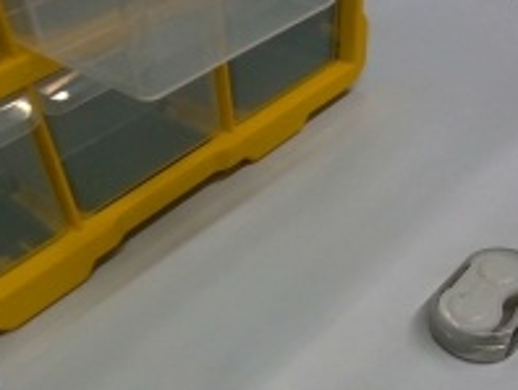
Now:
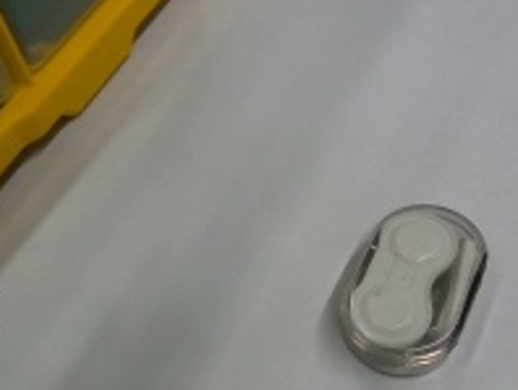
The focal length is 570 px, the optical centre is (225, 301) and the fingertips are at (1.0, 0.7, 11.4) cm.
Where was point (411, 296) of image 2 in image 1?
[488, 302]
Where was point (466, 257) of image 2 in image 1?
out of view
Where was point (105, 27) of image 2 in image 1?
[290, 106]
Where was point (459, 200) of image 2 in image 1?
out of view
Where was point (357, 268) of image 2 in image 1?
[449, 278]
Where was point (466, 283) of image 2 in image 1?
out of view
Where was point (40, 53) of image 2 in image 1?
[243, 113]
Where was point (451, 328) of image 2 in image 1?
[515, 328]
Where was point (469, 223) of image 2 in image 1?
out of view
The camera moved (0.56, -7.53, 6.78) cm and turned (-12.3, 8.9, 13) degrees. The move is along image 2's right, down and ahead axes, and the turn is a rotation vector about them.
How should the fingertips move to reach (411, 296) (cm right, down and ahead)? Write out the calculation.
In image 1: (488, 302)
Lens distortion: small
Corrected for the turn = (488, 302) rotated by (12.3, -8.9, -13) degrees = (374, 133)
Parallax in y = 133 - 296 = -163 px
Pixels from centre = 133 - 301 = -168 px
Depth = (focal length * move down - pixels from centre * move ahead) / parallax = (570 * (-7.53) - (-168) * 6.78) / (-163) = (-4292.1 - (-1139.04)) / (-163) = -3153.06 / (-163) = 19.3 cm
Right of the camera = (x - centre x) * depth / focal length = (411 - 225) * 19.3 / 570 = 6.3 cm
Down from the camera = (y - centre y) * depth / focal length = (296 - 301) * 19.3 / 570 = -0.2 cm
Offset = (right, down, depth) - fingertips = (6.3, -0.2, 19.3) - (1.0, 0.7, 11.4) = (5.3, -0.9, 7.9) cm
If I closed now, would that point be between the fingertips? no
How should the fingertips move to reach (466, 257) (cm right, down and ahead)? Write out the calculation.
In image 1: out of view, so can't triangulate
Estimated depth ≈ 20.0 cm
Right of the camera = (x - centre x) * depth / focal length = (466 - 225) * 20.0 / 570 = 8.5 cm
Down from the camera = (y - centre y) * depth / focal length = (257 - 301) * 20.0 / 570 = -1.5 cm
Offset = (right, down, depth) - fingertips = (8.5, -1.5, 20.0) - (1.0, 0.7, 11.4) = (7.5, -2.2, 8.6) cm
If I closed now, would that point be between the fingertips? no
